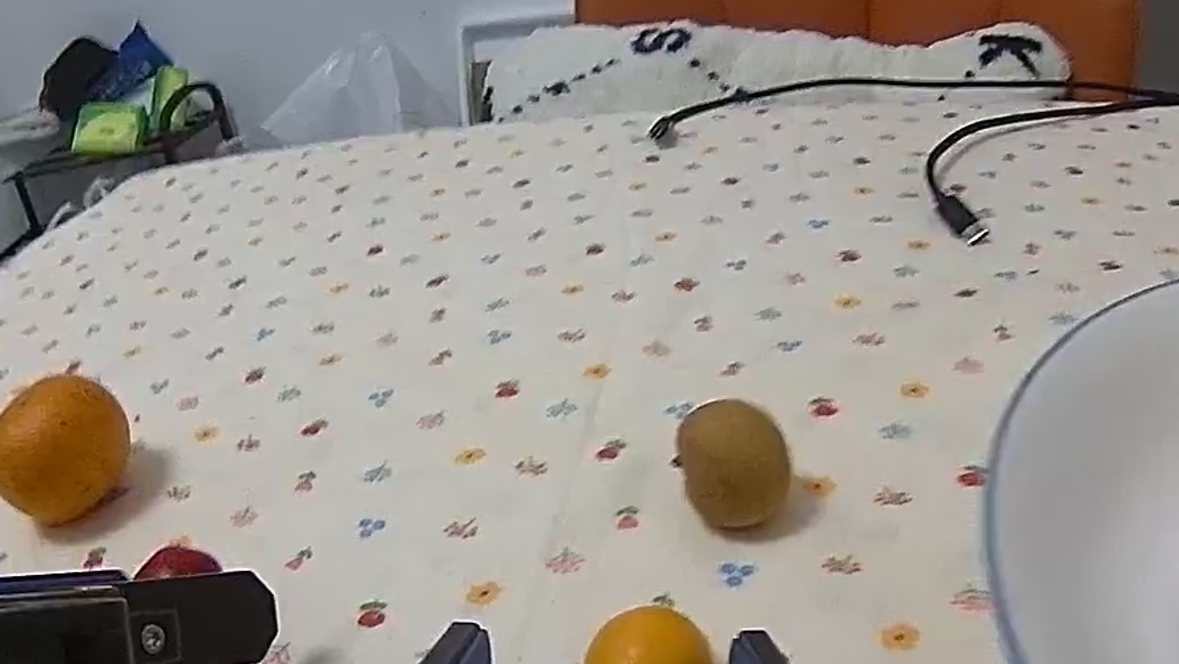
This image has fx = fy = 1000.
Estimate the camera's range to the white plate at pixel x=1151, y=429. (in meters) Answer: 0.193 meters.
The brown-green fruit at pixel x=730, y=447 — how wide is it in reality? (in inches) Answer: 0.9 inches.
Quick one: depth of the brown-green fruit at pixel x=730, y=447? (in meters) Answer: 0.210 meters.
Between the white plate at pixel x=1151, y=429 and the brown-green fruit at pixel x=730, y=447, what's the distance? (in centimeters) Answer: 9.4 centimeters.
